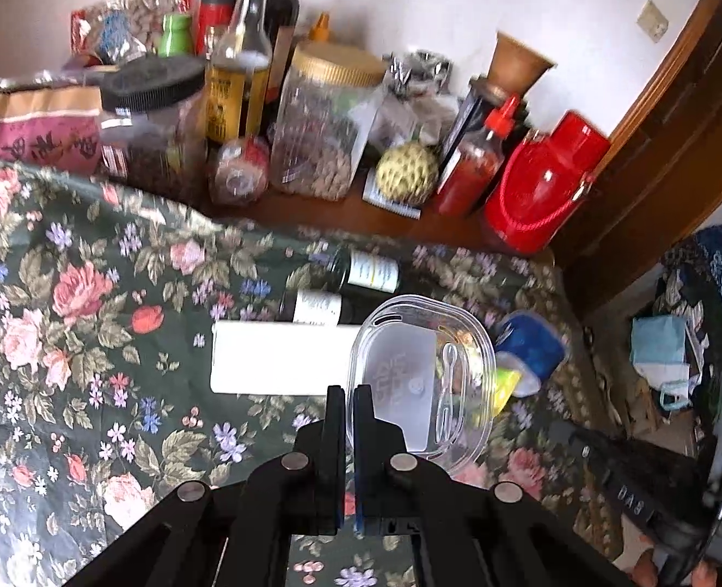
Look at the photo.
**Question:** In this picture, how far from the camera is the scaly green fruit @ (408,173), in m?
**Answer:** The camera is 0.345 metres from the scaly green fruit @ (408,173).

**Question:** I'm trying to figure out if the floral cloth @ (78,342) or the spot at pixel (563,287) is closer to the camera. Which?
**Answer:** The floral cloth @ (78,342) is closer.

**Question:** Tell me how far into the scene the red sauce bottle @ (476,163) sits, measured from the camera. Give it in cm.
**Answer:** That's 35.2 centimetres.

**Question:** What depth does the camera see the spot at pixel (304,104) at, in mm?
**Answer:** 267 millimetres or so.

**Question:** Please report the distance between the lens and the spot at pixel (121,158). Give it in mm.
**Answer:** 207 millimetres from the camera.

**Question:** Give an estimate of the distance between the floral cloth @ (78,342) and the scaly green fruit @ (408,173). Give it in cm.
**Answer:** Straight line: 35.6 centimetres.

